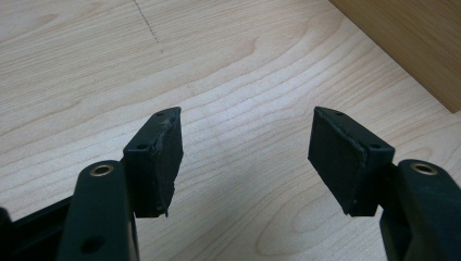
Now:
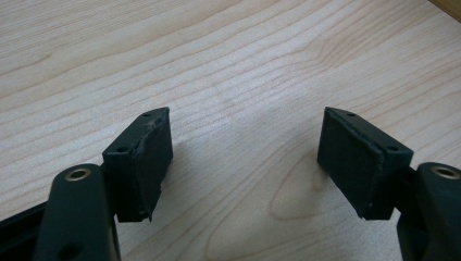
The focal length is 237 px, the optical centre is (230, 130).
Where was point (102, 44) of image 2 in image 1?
[123, 93]
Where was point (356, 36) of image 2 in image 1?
[336, 95]
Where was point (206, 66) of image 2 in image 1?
[209, 118]
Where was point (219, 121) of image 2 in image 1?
[218, 168]
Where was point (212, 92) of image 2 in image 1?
[214, 143]
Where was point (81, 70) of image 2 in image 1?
[105, 116]
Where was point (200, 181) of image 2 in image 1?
[201, 220]
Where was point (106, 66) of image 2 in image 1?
[126, 114]
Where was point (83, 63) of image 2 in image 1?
[107, 110]
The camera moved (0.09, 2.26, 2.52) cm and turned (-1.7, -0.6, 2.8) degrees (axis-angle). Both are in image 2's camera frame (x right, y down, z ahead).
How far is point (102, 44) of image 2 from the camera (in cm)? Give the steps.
Match in image 1: (123, 93)
Lens distortion: small
Corrected for the turn = (123, 93) rotated by (1.7, 0.6, -2.8) degrees = (124, 91)
Parallax in y = 91 - 44 = 47 px
Pixels from centre = 91 - 130 = -39 px
Depth = (focal length * move down - pixels from centre * move ahead) / parallax = (237 * 2.26 - (-39) * 2.52) / 47 = (535.62 - (-98.28)) / 47 = 633.9 / 47 = 13.5 cm
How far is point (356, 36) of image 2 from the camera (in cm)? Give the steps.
Match in image 1: (336, 95)
Lens distortion: small
Corrected for the turn = (336, 95) rotated by (1.7, 0.6, -2.8) degrees = (338, 82)
Parallax in y = 82 - 36 = 46 px
Pixels from centre = 82 - 130 = -48 px
Depth = (focal length * move down - pixels from centre * move ahead) / parallax = (237 * 2.26 - (-48) * 2.52) / 46 = (535.62 - (-120.96)) / 46 = 656.58 / 46 = 14.3 cm
